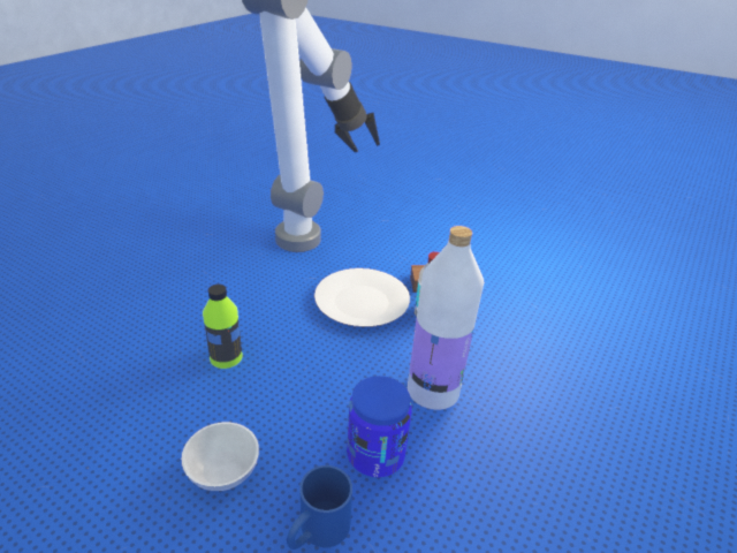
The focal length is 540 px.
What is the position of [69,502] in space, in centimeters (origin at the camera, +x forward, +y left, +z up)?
(71.6, 40.8, -30.9)

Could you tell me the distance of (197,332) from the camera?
101.2cm

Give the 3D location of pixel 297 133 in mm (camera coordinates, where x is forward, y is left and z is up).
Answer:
(1099, 145, 293)

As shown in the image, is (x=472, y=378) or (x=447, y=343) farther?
(x=472, y=378)

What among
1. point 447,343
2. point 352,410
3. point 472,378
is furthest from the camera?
point 472,378

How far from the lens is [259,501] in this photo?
739 mm

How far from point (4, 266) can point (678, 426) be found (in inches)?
53.04

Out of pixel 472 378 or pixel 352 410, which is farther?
pixel 472 378

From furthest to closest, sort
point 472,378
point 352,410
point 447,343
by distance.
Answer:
1. point 472,378
2. point 447,343
3. point 352,410

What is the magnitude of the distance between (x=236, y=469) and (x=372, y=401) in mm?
228

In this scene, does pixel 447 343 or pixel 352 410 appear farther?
pixel 447 343

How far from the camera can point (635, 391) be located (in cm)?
95.9

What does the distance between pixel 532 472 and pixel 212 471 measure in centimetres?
46.5

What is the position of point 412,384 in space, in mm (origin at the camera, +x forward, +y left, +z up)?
(896, -72, -176)

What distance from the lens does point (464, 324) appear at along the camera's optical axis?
2.613 ft

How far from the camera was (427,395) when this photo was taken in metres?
0.881

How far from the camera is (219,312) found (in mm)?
877

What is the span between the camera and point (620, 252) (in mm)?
1329

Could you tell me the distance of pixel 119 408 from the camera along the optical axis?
853 mm

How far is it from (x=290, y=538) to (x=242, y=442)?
190 mm

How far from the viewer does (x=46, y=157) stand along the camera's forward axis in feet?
5.326

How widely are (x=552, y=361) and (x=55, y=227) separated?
117.2cm

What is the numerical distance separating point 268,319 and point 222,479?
0.360 meters
